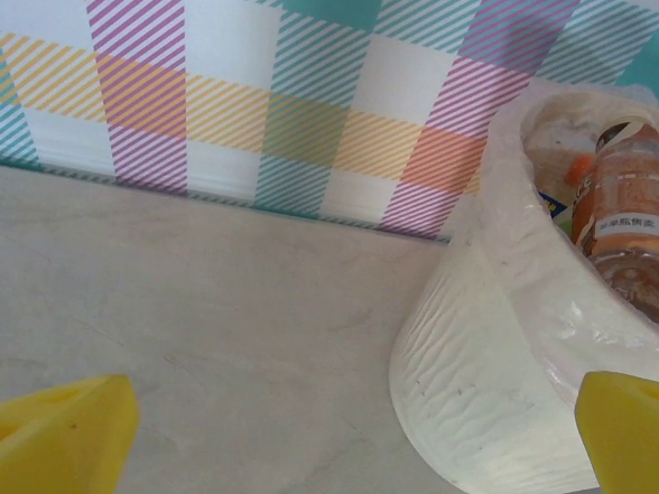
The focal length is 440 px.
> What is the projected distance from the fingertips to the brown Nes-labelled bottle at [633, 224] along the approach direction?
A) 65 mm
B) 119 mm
B
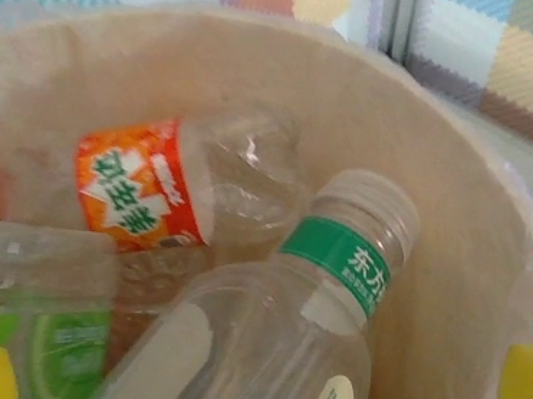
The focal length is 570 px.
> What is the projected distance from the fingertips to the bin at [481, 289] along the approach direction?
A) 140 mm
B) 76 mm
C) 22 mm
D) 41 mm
B
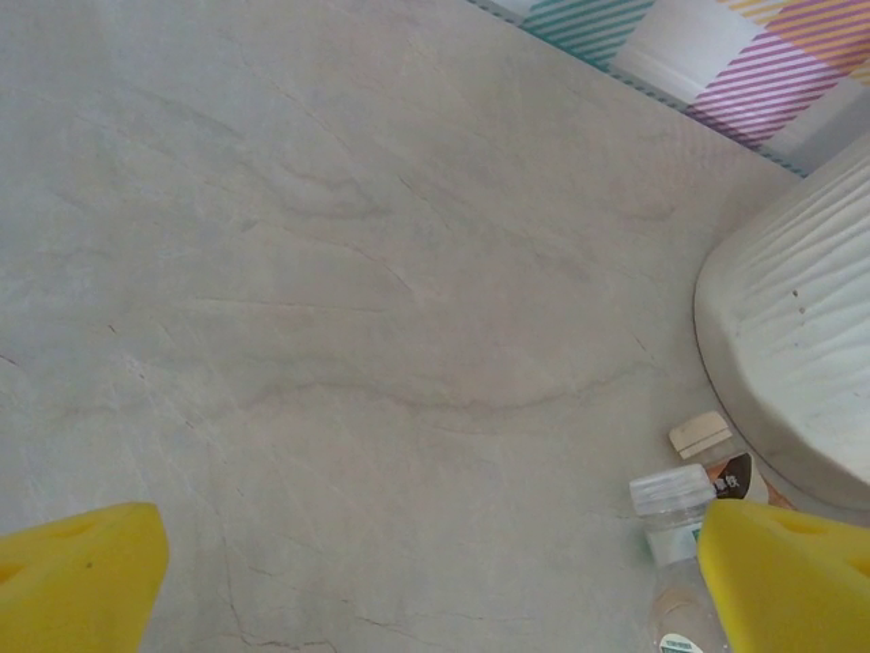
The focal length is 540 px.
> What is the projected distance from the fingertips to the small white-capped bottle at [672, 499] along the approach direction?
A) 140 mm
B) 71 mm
A
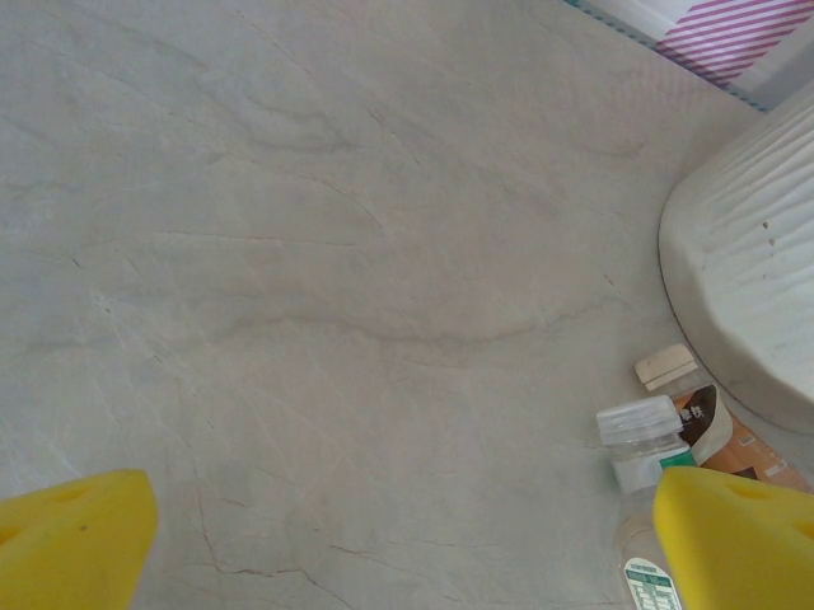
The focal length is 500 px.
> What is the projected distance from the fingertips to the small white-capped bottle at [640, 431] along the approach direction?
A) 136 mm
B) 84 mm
A
